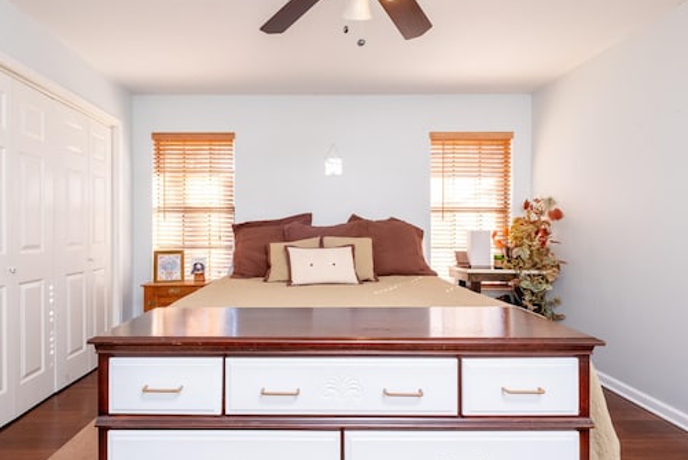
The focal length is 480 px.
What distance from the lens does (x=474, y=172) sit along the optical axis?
4729 millimetres

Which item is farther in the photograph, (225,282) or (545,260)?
(545,260)

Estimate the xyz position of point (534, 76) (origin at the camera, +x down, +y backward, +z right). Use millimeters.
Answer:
(-1292, -4165, 1594)

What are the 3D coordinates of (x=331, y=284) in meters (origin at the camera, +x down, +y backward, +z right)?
(0.37, -3.21, -0.09)

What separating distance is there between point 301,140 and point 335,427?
3.53 m

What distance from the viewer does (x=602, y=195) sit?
3.66 meters

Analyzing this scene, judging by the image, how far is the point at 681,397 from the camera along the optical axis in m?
2.88

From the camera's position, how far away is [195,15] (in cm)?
287

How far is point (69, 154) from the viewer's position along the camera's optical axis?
11.0 feet

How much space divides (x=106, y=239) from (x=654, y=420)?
409 centimetres

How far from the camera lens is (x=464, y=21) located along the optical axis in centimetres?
304

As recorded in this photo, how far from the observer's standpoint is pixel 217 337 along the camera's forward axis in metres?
1.32

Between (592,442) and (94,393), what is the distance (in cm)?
300

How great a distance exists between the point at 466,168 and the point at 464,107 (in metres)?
0.57

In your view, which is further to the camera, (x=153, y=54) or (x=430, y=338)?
(x=153, y=54)

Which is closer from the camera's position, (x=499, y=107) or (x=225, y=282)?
(x=225, y=282)

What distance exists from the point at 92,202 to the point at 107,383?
2.84m

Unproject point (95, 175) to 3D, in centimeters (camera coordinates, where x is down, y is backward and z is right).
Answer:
(-44, -377, -201)

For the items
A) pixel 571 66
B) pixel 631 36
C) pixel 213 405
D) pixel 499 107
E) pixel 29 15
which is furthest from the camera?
pixel 499 107

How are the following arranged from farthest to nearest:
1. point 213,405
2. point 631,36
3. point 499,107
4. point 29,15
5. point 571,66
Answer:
1. point 499,107
2. point 571,66
3. point 631,36
4. point 29,15
5. point 213,405

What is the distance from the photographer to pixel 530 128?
4.72 m

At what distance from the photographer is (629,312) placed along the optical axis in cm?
336

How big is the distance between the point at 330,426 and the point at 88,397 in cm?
253
